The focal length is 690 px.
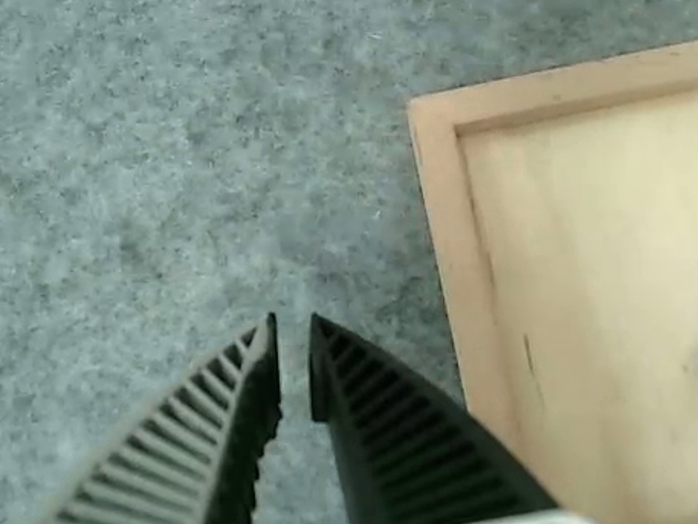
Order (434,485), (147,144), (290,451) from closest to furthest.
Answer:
(434,485), (290,451), (147,144)

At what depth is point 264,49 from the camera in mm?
195

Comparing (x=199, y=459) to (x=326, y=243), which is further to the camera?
(x=326, y=243)

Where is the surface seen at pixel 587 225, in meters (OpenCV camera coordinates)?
(0.059, -0.009, 0.170)

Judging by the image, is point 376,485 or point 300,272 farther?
point 300,272

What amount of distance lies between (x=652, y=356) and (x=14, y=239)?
16.8cm

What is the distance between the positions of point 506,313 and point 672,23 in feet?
0.300

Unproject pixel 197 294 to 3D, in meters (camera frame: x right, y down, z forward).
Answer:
(-0.040, 0.008, 0.180)

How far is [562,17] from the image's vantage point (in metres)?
0.187

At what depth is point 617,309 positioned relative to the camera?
0.541 ft

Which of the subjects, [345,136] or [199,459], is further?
[345,136]

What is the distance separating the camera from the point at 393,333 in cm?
17.2

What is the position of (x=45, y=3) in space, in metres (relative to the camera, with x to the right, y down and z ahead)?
(-0.092, -0.078, 0.208)

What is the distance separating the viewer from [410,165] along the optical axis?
0.182 m

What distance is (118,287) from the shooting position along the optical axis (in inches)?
7.21

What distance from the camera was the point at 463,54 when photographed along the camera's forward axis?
7.40 inches

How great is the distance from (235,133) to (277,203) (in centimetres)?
2.4

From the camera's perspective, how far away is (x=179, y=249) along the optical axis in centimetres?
18.4

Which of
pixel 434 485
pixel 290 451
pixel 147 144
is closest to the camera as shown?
pixel 434 485

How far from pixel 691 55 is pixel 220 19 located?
12.7cm

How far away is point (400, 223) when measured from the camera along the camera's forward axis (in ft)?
0.586

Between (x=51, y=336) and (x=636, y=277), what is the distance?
0.488ft

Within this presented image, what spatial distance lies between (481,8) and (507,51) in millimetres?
15
